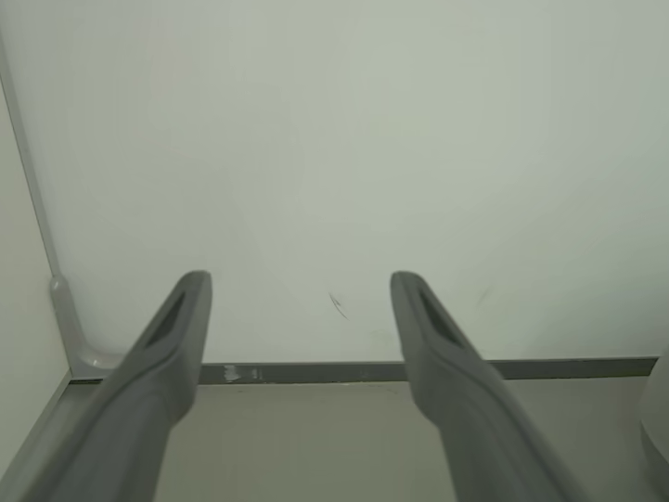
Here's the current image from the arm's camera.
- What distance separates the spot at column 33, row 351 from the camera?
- 71.5 centimeters.
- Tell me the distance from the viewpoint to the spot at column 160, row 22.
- 66.3 centimeters.
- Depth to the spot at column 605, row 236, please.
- 83.3 centimeters.
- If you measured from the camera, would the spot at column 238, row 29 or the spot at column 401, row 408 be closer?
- The spot at column 238, row 29.
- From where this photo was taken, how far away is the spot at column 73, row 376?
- 82.4 centimeters.
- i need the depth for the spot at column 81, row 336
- 83.9 centimeters.
